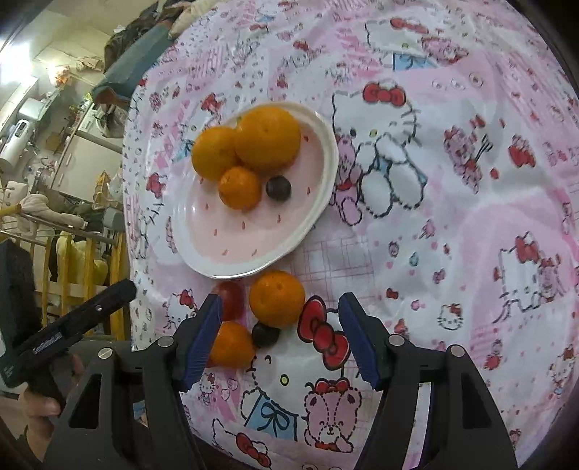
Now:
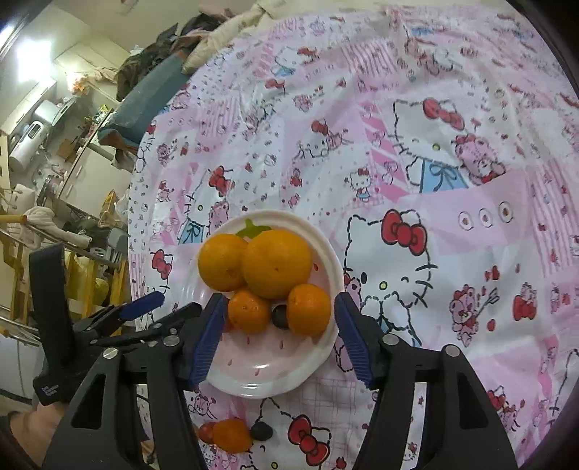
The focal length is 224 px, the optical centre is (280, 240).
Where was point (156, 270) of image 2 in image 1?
[150, 192]
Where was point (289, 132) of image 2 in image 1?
[274, 54]
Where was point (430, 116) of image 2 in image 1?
[397, 27]
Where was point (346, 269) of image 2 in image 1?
[335, 130]
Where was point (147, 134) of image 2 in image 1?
[138, 87]
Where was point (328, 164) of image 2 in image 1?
[310, 68]
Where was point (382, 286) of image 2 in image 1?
[372, 134]
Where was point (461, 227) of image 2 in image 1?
[436, 89]
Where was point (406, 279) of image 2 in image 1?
[394, 123]
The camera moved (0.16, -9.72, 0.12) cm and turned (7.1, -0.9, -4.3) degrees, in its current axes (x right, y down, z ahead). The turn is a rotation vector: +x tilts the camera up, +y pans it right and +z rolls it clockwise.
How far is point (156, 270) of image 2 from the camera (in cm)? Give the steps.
In image 1: (150, 192)
Lens distortion: too large to triangulate
Depth ≈ 30.2 cm
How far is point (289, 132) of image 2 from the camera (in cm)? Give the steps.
In image 1: (274, 54)
Lens distortion: too large to triangulate
Depth ≈ 27.7 cm
